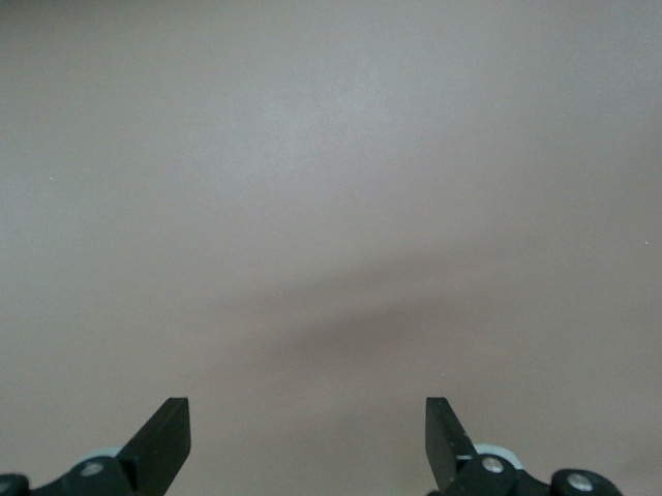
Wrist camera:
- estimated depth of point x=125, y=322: 584 millimeters
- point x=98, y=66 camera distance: 525 millimeters
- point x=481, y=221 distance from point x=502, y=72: 199 millimeters
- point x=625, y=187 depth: 555 millimeters
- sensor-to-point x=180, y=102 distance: 533 millimeters
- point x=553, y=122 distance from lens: 539 millimeters
